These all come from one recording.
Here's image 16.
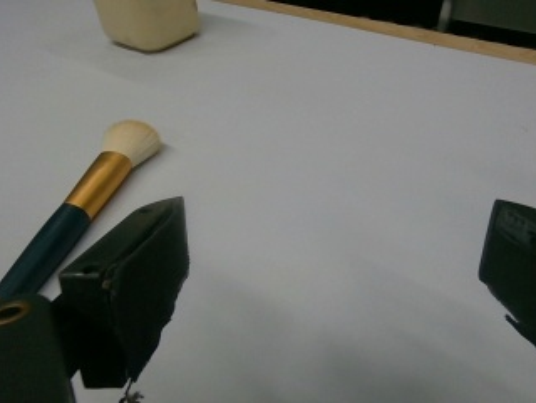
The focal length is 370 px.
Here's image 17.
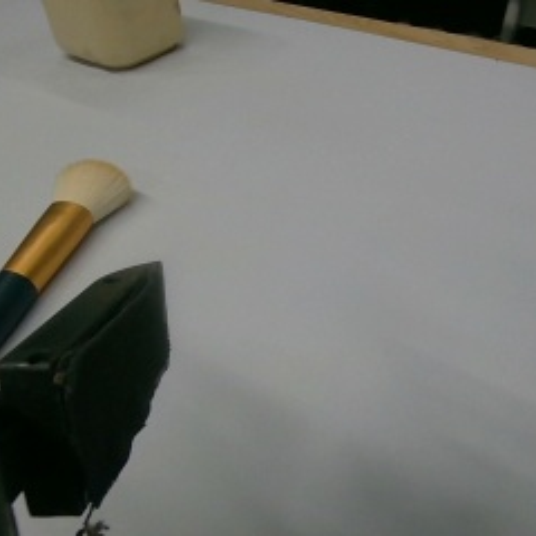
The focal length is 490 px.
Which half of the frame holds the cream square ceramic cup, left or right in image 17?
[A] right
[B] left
B
